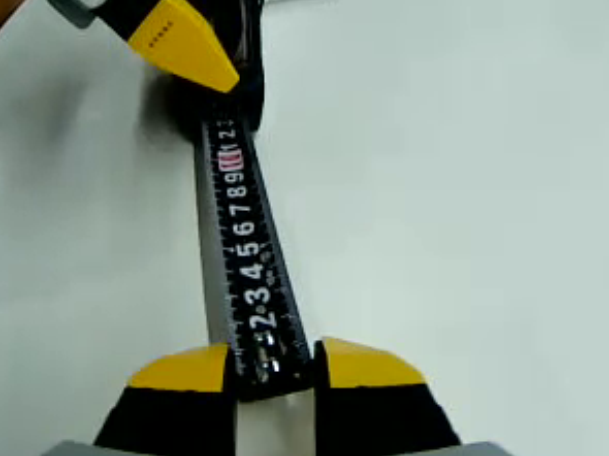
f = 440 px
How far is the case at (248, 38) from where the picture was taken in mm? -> The z-distance from the camera to the case at (248, 38) is 186 millimetres.
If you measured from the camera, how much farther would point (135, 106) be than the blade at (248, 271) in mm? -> The difference in camera distance, point (135, 106) minus the blade at (248, 271), is 88 millimetres.
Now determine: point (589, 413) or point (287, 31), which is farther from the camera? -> Of point (589, 413) and point (287, 31), the camera is farther from point (287, 31).
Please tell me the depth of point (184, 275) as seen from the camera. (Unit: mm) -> From the look of it, point (184, 275) is 164 millimetres from the camera.
